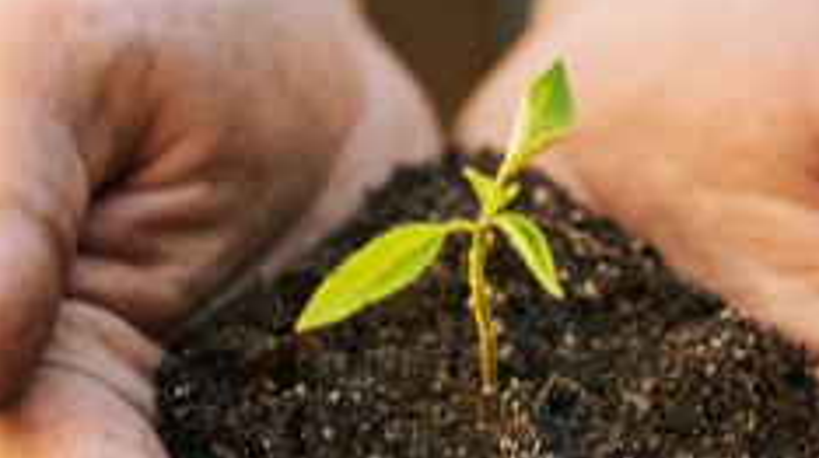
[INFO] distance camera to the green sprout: 34.2 centimetres
